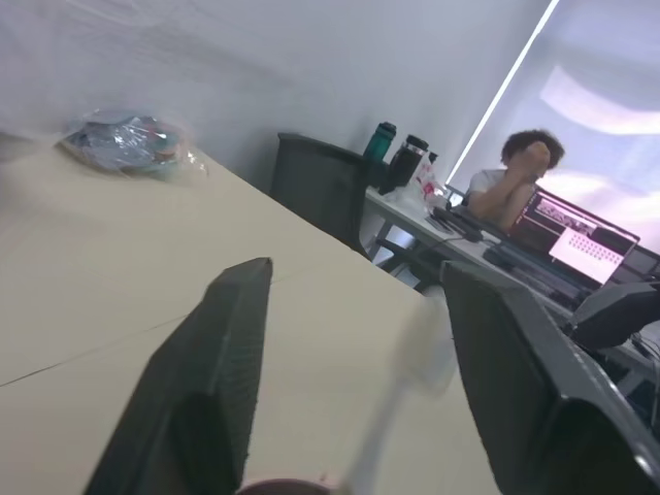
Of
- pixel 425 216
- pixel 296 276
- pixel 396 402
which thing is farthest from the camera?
pixel 425 216

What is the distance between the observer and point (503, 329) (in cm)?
7.1

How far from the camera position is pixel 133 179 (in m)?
0.54

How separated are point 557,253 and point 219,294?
1.84 meters

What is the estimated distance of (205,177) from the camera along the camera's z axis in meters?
0.65

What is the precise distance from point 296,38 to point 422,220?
0.76 meters

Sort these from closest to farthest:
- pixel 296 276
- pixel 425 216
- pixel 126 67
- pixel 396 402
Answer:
pixel 396 402, pixel 296 276, pixel 126 67, pixel 425 216

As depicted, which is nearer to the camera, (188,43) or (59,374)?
(59,374)

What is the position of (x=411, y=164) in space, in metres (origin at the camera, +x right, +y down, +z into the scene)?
(0.311, -0.322, 1.547)

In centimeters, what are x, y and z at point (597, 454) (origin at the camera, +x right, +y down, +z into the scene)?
(4.0, 3.1, 6.0)

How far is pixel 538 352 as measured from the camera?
6.3 cm

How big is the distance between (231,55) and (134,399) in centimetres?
92.1

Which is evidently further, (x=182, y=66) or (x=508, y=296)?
(x=182, y=66)

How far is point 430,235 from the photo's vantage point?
138.2cm

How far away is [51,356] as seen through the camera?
0.26 m

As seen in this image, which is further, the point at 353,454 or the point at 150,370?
the point at 353,454

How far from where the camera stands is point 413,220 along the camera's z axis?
142.0 cm

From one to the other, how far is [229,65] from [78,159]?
18.02 inches

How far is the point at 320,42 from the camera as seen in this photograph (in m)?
1.05

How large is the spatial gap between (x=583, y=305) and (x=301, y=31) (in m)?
0.98

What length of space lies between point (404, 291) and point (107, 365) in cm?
43.8

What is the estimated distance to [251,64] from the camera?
0.91 m

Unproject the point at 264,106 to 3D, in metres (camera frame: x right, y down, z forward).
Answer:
(-0.162, -0.353, 1.006)
